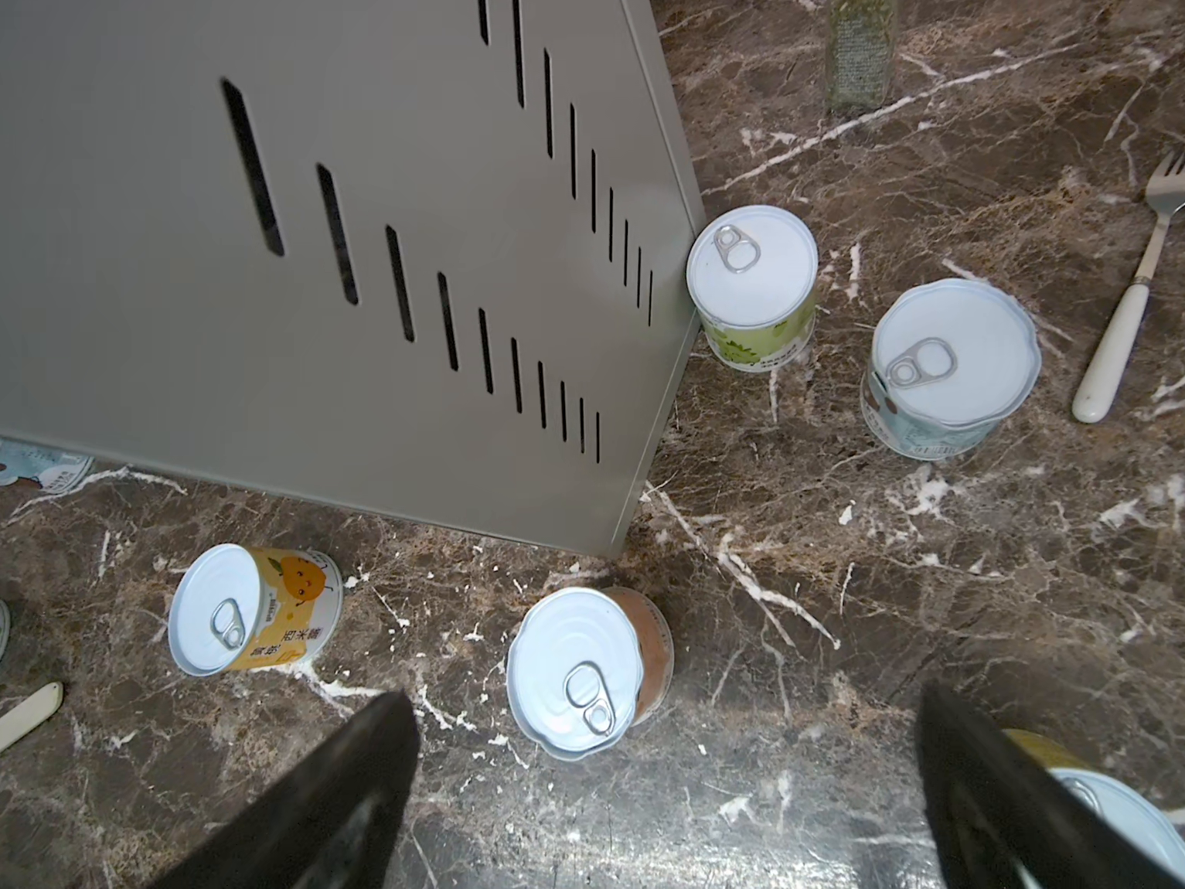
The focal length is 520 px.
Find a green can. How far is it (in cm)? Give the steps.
Pixel: (754, 283)
Endpoints: (688, 288), (815, 288)
Span in the image = 815 - 688 = 127 px
Physical span ≈ 7.2 cm
Depth = focal length · physical span / span in the image = 520 · 7.2 / 127 = 29.5 cm
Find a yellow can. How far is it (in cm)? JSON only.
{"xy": [1127, 812], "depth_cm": 19.4}
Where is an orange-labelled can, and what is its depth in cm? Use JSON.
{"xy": [590, 673], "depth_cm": 26.0}
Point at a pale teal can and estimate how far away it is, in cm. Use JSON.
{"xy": [951, 364], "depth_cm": 25.6}
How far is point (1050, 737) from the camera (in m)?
0.25
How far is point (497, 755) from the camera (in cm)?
32.0
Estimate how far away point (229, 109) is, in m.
0.09
